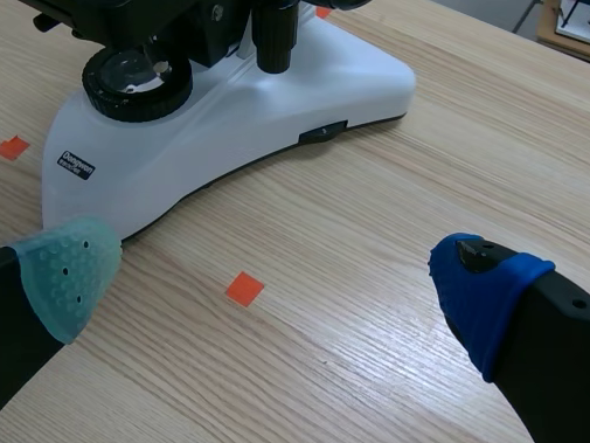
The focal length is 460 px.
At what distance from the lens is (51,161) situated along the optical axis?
0.927ft

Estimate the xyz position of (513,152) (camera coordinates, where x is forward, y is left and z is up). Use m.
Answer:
(0.383, -0.185, 0.059)

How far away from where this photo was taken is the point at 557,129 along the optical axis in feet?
1.316

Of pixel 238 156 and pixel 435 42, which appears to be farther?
pixel 435 42

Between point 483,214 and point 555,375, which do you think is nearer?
point 555,375

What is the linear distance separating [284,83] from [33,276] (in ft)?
0.872

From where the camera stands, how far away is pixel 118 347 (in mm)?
277

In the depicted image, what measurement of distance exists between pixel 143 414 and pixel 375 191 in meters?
0.221

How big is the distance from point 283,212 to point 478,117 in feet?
0.663

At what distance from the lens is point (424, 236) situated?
333 millimetres

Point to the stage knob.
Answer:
(276, 21)

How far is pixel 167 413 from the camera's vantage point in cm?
25.8

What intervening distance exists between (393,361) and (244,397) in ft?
0.307

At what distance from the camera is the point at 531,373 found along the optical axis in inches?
3.39

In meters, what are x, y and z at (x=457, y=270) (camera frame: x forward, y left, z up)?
(0.107, -0.038, -0.012)

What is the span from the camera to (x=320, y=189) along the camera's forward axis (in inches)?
13.77

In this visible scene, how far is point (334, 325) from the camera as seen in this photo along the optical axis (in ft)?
0.958

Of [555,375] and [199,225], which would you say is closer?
[555,375]
